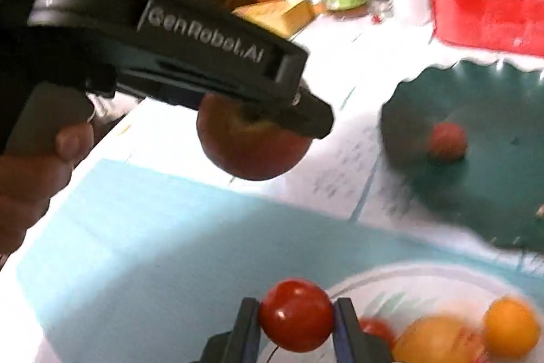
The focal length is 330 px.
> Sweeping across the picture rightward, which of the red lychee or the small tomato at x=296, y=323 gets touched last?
the red lychee
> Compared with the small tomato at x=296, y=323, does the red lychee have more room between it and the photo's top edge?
no
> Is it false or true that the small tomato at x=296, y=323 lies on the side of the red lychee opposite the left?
false
